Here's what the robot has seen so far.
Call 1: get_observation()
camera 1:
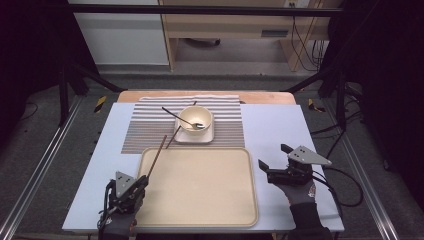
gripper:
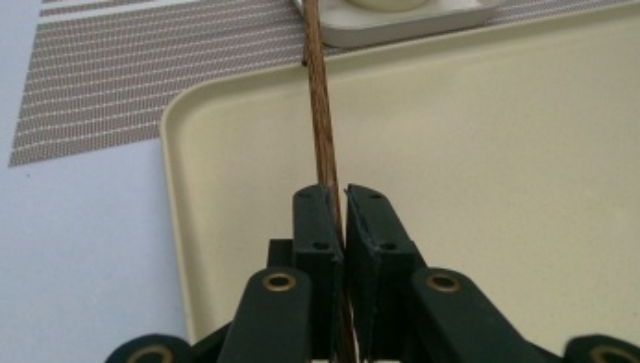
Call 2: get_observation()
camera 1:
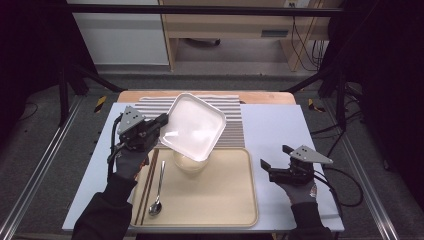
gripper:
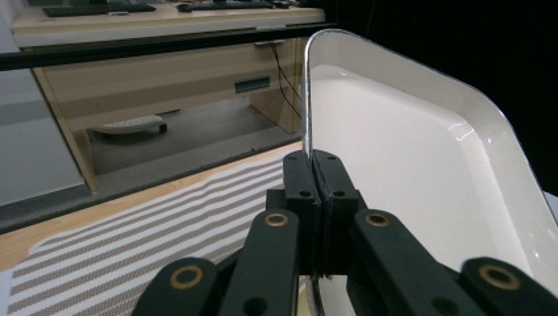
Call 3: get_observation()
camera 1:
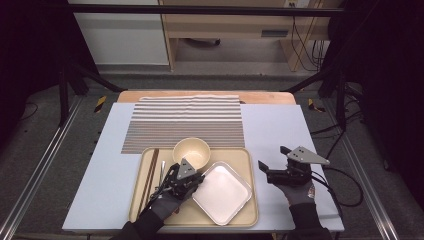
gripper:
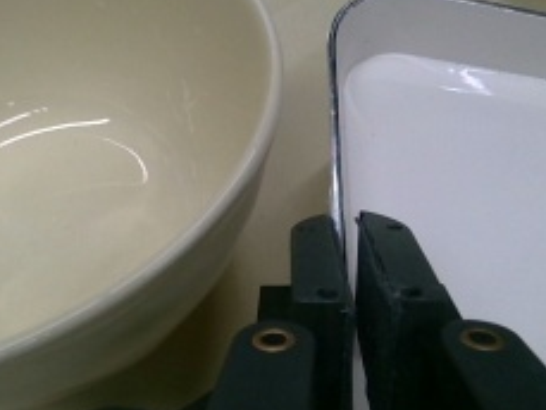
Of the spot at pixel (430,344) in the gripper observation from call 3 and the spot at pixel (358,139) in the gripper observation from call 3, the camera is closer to the spot at pixel (430,344) in the gripper observation from call 3.
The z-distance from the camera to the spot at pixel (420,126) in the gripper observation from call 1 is 9 in.
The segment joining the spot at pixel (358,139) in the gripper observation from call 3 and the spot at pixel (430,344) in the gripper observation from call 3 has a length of 4 in.
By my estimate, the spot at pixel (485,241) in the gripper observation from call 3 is 5 in from the camera.
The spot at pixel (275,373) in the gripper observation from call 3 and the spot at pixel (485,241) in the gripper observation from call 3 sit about 4 in from each other.
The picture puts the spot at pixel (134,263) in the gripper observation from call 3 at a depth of 6 in.
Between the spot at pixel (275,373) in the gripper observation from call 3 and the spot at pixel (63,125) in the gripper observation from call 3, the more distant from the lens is the spot at pixel (63,125) in the gripper observation from call 3.
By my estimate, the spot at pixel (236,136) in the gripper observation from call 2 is 72 in from the camera.
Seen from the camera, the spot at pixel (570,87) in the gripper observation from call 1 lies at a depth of 10 in.
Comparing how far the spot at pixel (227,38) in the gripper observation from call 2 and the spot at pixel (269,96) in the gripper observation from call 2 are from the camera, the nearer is the spot at pixel (227,38) in the gripper observation from call 2.
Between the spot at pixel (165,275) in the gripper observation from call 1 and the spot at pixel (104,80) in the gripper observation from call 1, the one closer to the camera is the spot at pixel (165,275) in the gripper observation from call 1.
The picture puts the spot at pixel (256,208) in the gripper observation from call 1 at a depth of 7 in.
